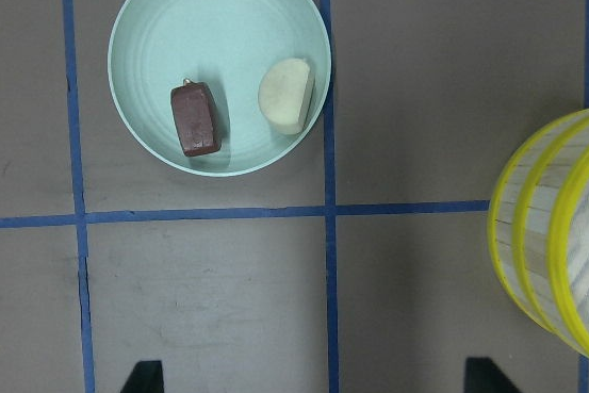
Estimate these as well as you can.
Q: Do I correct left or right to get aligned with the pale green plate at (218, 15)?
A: Left.
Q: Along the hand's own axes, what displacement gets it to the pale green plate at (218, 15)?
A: Left by 6.2 cm, up by 19.1 cm, forward by 32.1 cm.
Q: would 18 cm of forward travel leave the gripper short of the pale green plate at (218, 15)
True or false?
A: True.
